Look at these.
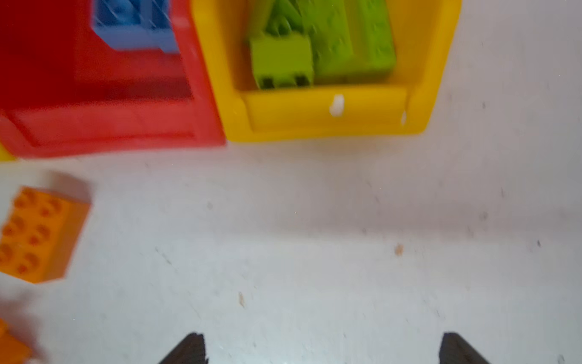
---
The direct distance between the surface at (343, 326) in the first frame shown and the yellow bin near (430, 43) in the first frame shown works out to 16.4 cm.
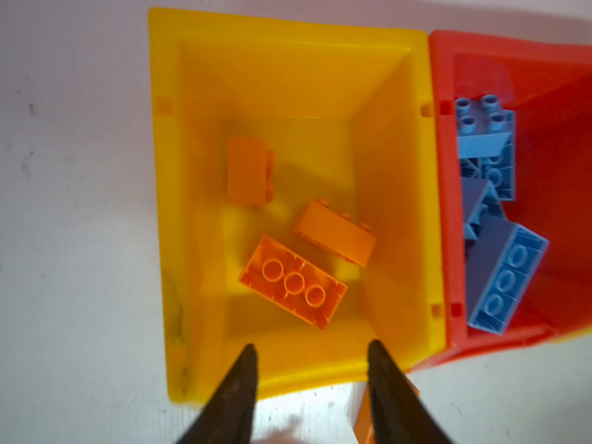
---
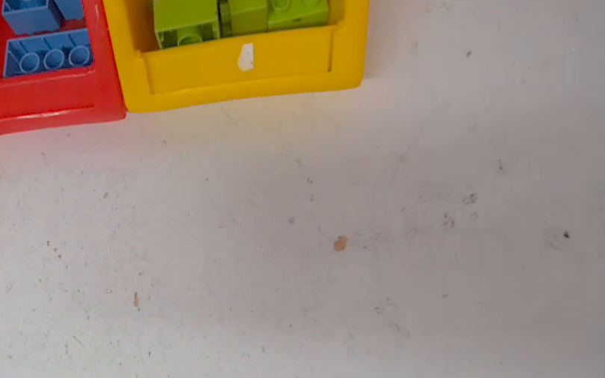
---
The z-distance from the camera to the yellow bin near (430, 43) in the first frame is 13.6 cm.
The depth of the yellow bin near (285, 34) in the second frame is 10.4 cm.
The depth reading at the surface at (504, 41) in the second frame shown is 11.8 cm.
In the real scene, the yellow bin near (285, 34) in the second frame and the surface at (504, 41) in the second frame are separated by 11.1 cm, point to point.
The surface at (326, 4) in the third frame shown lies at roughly 29.0 cm from the camera.
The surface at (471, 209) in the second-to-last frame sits 14.9 cm from the camera.
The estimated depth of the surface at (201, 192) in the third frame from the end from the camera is 20.3 cm.
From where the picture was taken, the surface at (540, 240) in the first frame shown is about 18.1 cm away.
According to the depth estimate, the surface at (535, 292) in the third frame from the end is 17.7 cm from the camera.
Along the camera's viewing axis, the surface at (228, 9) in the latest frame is 27.9 cm out.
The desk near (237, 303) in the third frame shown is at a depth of 25.9 cm.
